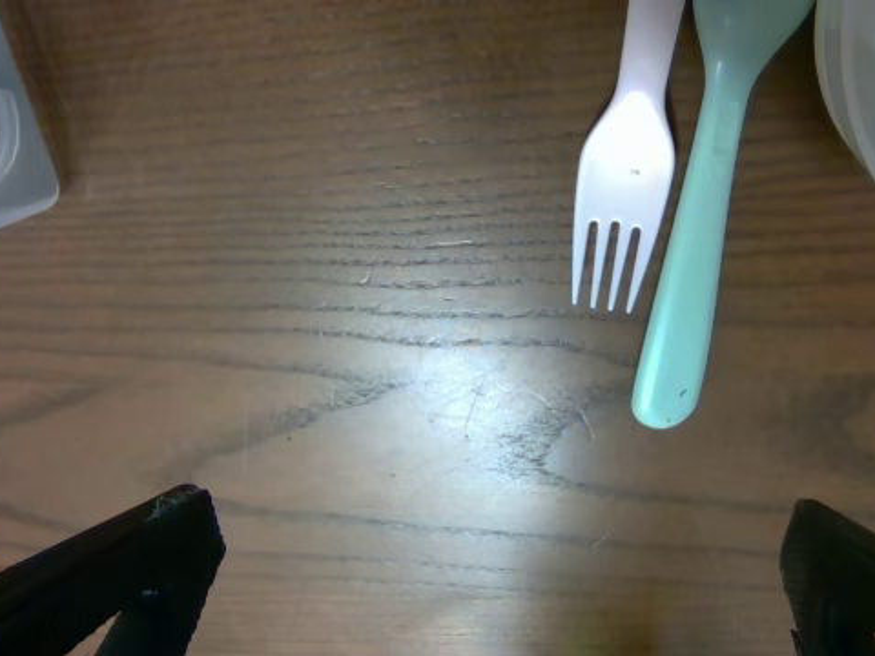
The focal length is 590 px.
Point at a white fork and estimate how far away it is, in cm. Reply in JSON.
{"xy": [629, 148], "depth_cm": 15.7}
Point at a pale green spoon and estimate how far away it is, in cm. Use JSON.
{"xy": [746, 28], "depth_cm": 14.4}
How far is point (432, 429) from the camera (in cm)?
20.5
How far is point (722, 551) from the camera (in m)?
0.214
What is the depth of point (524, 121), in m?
0.163
